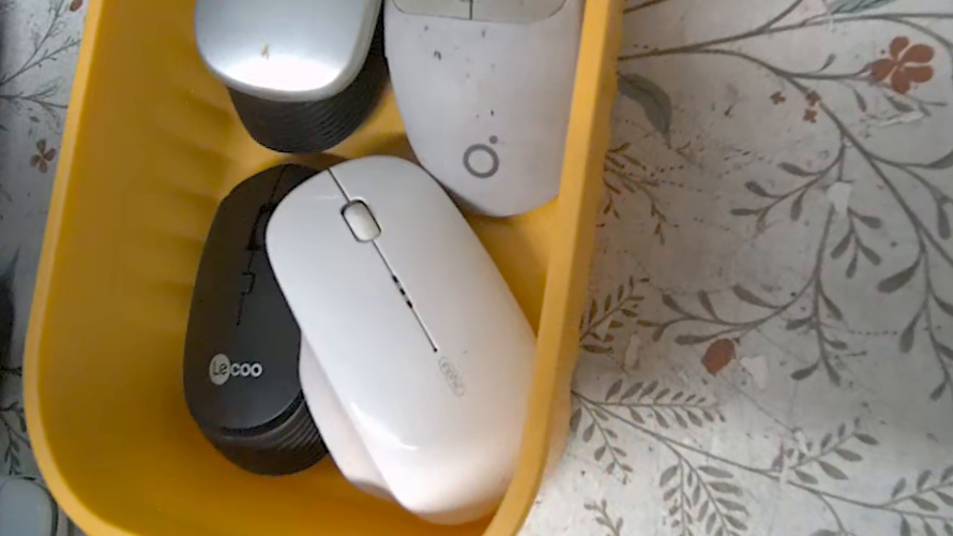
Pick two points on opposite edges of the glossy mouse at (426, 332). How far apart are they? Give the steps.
Real size ≈ 6.9 cm
Edge pixels: (303, 388), (512, 294)
Size in pixels = √((512 − 303)² + (388 − 294)²) = 229 px
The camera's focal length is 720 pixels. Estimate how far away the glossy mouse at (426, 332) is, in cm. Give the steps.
Distance = focal length × real size / size in pixels = 720 × 6.9 / 229 = 21.7 cm
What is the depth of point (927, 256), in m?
0.203
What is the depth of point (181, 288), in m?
0.258
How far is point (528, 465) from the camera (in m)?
0.163
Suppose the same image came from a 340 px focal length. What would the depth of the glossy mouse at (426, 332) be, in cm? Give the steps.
Distance = focal length × real size / size in pixels = 340 × 6.9 / 229 = 10.2 cm
